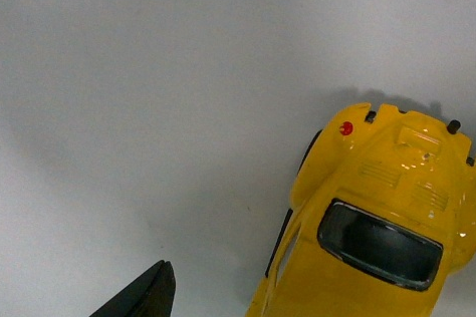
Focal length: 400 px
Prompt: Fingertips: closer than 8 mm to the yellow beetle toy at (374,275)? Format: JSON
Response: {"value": false}

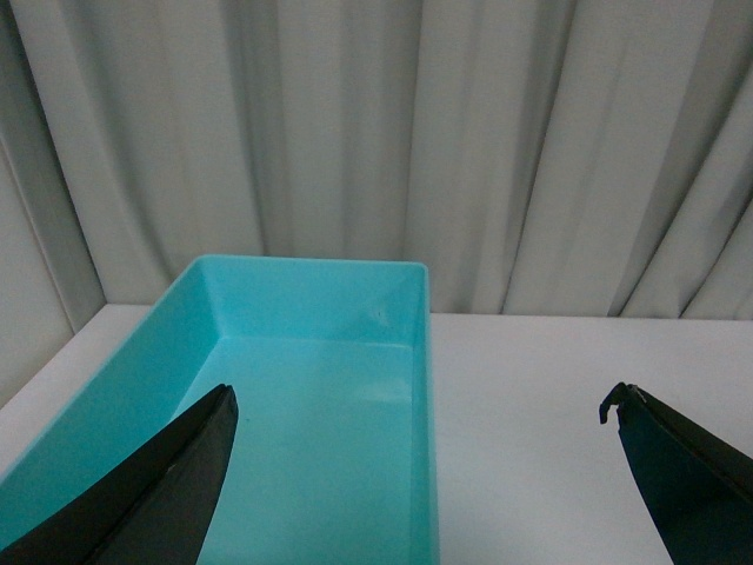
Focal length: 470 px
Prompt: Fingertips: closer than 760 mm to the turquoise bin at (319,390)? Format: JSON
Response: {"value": true}

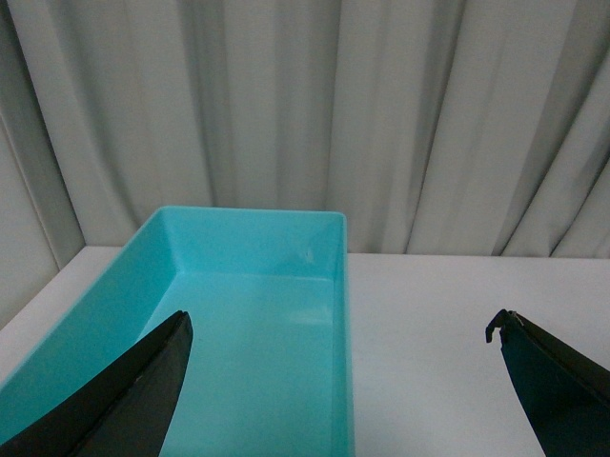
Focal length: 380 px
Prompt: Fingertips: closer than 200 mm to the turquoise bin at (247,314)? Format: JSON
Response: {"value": false}

